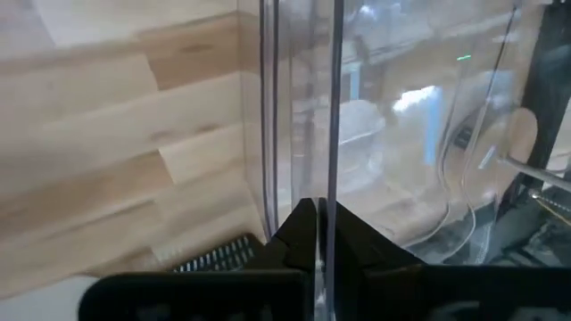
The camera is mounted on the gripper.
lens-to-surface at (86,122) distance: 0.212 meters
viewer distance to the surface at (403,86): 0.320 meters
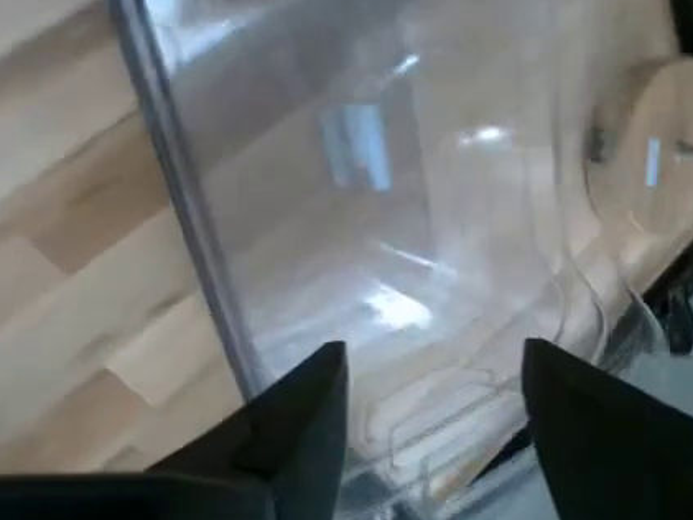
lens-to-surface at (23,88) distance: 0.238 meters
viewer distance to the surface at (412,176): 0.337 meters
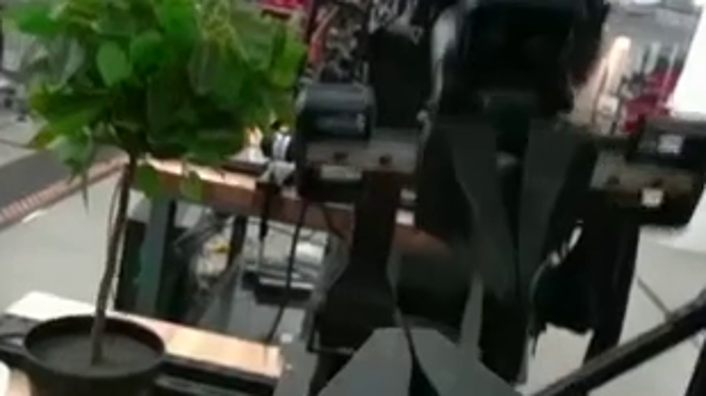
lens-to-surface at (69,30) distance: 0.503 meters
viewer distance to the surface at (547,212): 0.304 meters
